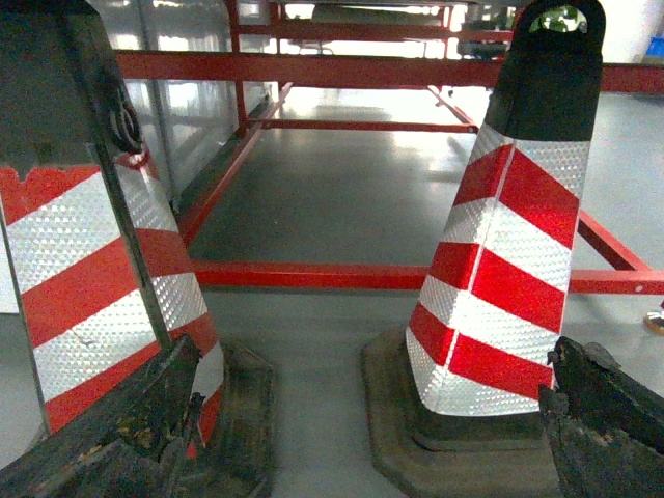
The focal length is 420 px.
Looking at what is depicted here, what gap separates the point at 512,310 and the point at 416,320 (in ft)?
0.650

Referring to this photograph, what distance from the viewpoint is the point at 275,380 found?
32.12 inches

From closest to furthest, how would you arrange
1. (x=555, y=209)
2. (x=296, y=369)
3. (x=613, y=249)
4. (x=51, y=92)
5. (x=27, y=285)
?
(x=51, y=92) → (x=27, y=285) → (x=555, y=209) → (x=296, y=369) → (x=613, y=249)

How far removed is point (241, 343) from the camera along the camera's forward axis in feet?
2.930

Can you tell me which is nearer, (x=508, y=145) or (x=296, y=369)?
(x=508, y=145)

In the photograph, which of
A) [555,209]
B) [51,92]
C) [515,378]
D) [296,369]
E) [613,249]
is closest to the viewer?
[51,92]

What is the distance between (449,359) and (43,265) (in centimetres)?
51.2

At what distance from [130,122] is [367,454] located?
589 mm

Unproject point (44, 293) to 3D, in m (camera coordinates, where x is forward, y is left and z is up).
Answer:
(0.441, 0.315, -0.036)

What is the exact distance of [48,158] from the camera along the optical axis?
0.389 meters

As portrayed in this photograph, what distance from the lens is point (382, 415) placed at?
72.4 centimetres

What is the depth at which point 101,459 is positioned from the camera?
0.065 m

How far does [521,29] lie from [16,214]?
0.566 metres

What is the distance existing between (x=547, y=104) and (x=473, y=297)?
0.818 feet

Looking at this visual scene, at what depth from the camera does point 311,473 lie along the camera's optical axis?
0.657 metres

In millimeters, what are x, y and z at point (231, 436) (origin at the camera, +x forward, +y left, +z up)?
(643, 170, -272)

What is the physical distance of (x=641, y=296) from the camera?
3.596 ft

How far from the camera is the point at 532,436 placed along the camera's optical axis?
66.6 centimetres

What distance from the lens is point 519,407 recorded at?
0.637 metres

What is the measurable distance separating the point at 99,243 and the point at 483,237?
0.440 metres

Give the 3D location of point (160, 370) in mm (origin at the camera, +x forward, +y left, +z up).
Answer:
(84, 37, -22)

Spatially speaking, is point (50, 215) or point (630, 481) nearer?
point (630, 481)

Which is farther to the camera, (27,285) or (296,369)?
(296,369)
